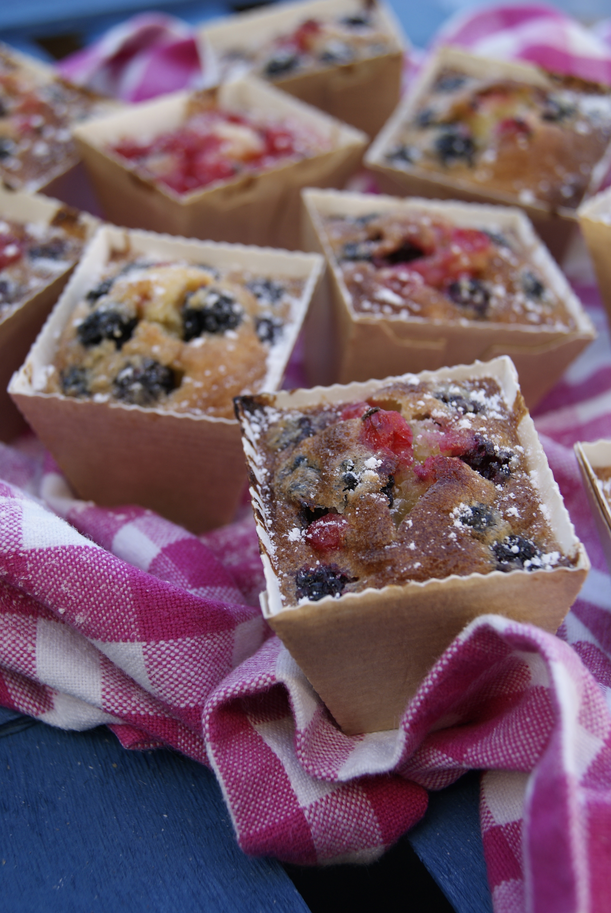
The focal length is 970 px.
**How wide is the baked cake in paper mold at 406,612 from the gripper's point of view, in millimeters?**
About 83 mm.

**How much jaw opening does the cake with dark berries at 403,528 require, in millimeters?**
About 87 mm.

**Compute the norm of the vector from the cake with dark berries at 403,528 to the baked cake in paper mold at 406,612. (in millimeters)**
About 22 mm.

